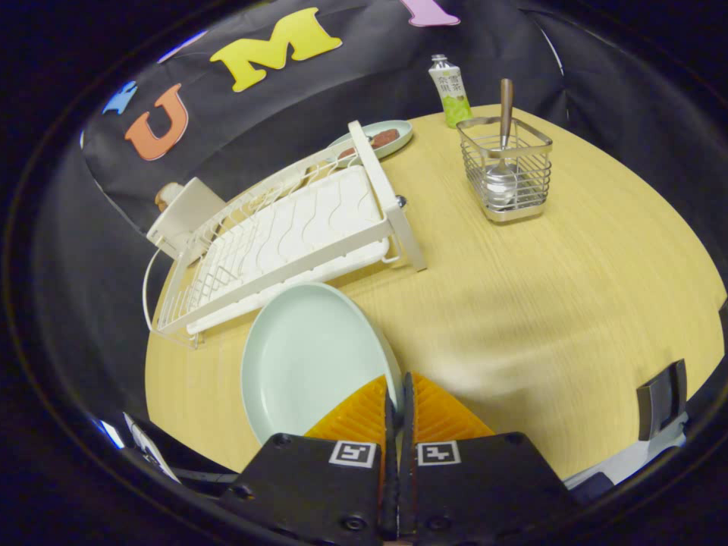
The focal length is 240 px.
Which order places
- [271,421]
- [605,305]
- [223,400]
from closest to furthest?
[605,305]
[271,421]
[223,400]

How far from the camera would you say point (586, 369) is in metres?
0.111

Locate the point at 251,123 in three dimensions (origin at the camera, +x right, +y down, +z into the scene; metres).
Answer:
(-0.368, -0.512, 0.540)

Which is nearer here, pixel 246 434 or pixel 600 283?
pixel 600 283

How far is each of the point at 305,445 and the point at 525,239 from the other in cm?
25.8

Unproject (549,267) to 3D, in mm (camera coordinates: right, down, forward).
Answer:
(169, -7, 178)

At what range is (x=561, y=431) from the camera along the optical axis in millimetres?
91

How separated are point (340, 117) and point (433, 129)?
0.942 ft

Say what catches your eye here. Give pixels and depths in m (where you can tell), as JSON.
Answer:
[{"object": "bottle", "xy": [450, 91]}, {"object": "plate", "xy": [304, 356], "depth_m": 0.208}, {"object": "dish rack", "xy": [289, 235], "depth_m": 0.359}, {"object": "basket", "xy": [506, 171]}, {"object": "table", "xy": [554, 303], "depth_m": 0.157}]

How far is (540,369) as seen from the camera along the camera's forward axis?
5.23 inches

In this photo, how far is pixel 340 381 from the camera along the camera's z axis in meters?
0.176

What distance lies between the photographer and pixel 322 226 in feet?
1.094

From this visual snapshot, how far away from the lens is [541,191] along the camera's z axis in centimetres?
18.2

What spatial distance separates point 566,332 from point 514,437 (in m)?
0.138

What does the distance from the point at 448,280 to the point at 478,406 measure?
132mm

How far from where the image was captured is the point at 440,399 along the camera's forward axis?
0.103 m

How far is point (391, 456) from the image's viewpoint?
0.210 feet
